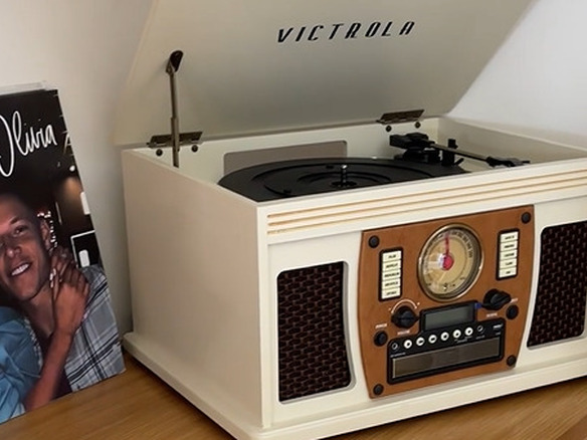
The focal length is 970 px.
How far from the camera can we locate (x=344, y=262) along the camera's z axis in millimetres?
1080

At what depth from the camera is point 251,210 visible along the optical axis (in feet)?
3.32

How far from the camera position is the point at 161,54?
1.19 m

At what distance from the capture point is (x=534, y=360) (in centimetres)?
124

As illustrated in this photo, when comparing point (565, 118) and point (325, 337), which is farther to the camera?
point (565, 118)

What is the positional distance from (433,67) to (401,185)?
0.44 meters

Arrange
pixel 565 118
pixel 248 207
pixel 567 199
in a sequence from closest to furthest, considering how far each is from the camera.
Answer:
pixel 248 207
pixel 567 199
pixel 565 118

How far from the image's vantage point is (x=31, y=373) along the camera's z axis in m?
1.19

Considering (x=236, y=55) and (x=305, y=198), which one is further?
(x=236, y=55)

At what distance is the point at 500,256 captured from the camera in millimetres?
1173

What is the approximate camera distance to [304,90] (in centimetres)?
139

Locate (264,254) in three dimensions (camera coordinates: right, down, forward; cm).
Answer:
(-3, 4, 102)

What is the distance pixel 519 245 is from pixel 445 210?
0.42 ft

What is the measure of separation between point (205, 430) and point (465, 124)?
0.65 meters

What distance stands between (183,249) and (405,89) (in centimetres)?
49

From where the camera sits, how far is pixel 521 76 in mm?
1543

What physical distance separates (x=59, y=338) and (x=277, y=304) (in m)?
0.33

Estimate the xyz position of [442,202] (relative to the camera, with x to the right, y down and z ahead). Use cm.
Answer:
(17, -2, 111)

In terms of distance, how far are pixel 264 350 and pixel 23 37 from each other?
0.53 meters

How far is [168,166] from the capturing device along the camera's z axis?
121 cm

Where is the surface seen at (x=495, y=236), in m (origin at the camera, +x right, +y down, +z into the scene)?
(0.24, 0.02, 1.16)

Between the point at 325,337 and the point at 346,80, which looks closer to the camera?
the point at 325,337

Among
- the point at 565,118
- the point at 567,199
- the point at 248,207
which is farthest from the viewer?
the point at 565,118
